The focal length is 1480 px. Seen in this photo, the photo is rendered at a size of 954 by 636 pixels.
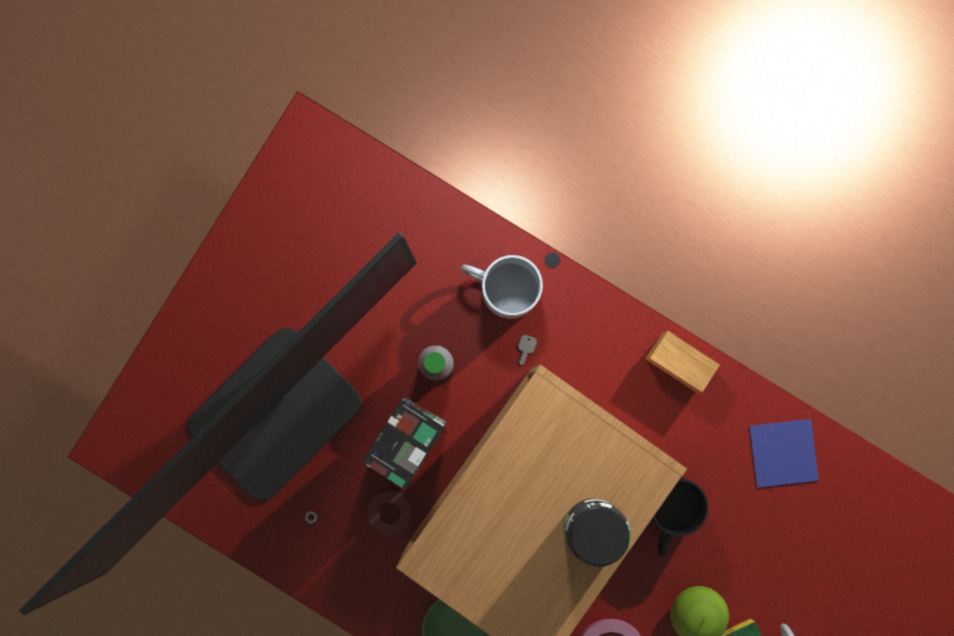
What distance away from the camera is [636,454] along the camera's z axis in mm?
1868

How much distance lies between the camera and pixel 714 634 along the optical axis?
210.4cm

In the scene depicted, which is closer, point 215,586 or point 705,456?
point 705,456

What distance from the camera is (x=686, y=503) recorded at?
2177 mm

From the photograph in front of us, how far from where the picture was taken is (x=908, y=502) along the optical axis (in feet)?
7.156

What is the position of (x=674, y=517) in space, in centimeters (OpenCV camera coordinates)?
(29.0, 29.3, 217.6)

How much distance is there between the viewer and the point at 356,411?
2.178m

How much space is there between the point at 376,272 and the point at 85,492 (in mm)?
1289

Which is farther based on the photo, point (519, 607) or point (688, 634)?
point (688, 634)

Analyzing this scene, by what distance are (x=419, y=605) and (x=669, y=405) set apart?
1.542ft

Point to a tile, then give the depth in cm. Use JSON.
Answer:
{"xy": [783, 453], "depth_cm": 218.1}

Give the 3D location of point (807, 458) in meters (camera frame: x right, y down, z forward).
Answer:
(0.486, 0.207, 2.181)

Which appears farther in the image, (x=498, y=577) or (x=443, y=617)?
(x=443, y=617)

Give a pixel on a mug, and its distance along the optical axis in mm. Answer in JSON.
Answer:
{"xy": [681, 513], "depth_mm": 2176}

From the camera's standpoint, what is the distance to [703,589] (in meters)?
2.124

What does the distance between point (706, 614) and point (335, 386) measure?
62.7 cm

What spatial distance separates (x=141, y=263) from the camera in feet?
9.262

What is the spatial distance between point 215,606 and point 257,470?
719 millimetres

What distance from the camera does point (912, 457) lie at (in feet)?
9.205
